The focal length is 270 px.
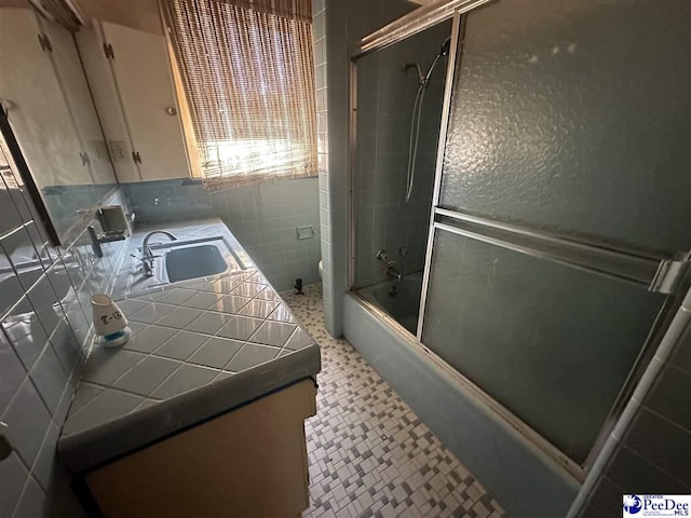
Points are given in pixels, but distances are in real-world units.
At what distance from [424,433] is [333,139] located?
1.61m

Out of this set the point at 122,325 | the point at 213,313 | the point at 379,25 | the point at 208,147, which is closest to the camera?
the point at 122,325

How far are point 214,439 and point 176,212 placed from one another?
180cm

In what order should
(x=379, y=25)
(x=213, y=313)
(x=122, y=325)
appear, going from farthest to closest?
(x=379, y=25) > (x=213, y=313) > (x=122, y=325)

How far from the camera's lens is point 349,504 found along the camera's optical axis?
3.59 ft

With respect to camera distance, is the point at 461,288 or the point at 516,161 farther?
the point at 461,288

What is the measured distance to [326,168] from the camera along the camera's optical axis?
156cm

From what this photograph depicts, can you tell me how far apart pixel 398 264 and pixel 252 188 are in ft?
4.32

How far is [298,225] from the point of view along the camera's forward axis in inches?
97.0

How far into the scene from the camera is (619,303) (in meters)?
0.72

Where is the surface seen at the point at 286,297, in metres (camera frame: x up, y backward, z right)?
(-0.36, -2.59, -0.56)

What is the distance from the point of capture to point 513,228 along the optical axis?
874 mm

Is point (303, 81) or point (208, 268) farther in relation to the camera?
point (303, 81)

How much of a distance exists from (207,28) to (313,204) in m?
1.33

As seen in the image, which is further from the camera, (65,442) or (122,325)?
(122,325)

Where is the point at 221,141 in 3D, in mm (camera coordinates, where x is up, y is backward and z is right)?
(826, -1918, -872)

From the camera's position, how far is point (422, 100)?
173 cm

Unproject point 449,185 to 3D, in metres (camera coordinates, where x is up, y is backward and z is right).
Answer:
(0.29, -1.07, 0.41)

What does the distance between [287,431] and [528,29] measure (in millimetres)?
1345

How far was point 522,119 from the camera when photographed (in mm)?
816

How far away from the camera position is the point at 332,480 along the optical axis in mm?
1173

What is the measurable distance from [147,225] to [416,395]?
209 cm

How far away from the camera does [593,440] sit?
83cm
